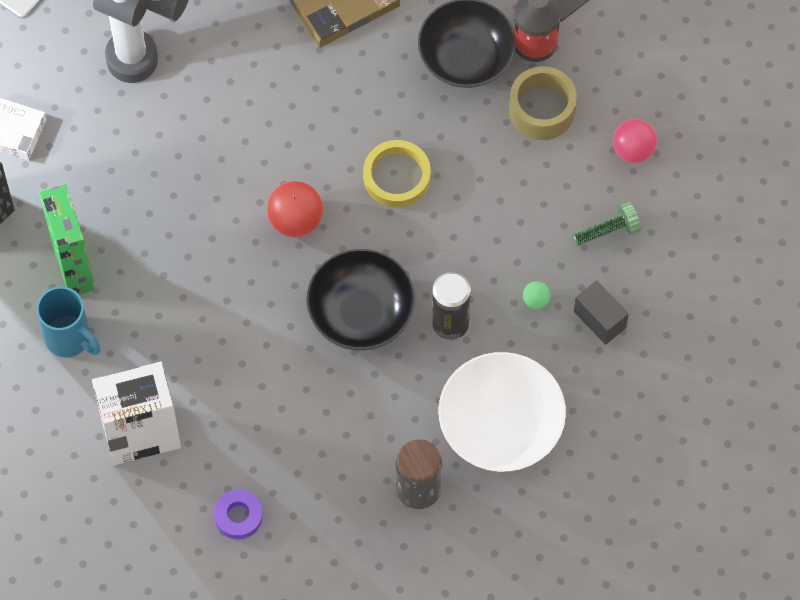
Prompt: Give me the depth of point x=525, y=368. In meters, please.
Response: Around 4.86 m

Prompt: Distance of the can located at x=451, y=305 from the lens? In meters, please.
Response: Around 4.78 m

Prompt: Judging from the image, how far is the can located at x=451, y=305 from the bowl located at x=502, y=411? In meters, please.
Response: Around 0.18 m

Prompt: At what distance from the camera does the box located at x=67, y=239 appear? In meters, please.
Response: Around 4.76 m

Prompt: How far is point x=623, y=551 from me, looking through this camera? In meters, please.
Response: Around 4.78 m

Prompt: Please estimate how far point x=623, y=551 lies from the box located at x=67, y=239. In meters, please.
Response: Around 0.89 m

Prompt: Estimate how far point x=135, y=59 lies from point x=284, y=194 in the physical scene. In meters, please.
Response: Around 0.32 m

